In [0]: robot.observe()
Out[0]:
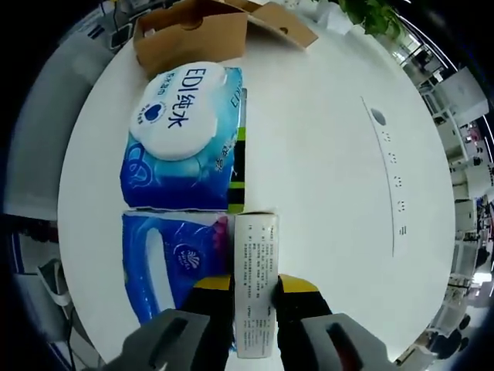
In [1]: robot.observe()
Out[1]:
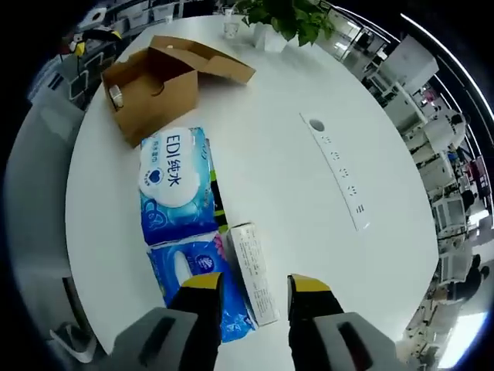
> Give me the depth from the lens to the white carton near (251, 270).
About 0.157 meters.
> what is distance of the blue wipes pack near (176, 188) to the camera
0.158 meters.
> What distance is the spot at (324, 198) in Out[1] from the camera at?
Around 0.280 meters.
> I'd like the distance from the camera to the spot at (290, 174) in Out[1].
Roughly 0.277 meters.
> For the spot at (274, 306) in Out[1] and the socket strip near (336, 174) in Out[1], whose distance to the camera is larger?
My answer is the socket strip near (336, 174) in Out[1].
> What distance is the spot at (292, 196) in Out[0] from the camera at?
The camera is 0.170 meters from the spot at (292, 196) in Out[0].
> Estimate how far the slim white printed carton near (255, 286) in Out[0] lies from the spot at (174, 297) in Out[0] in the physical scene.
It's about 0.056 meters.
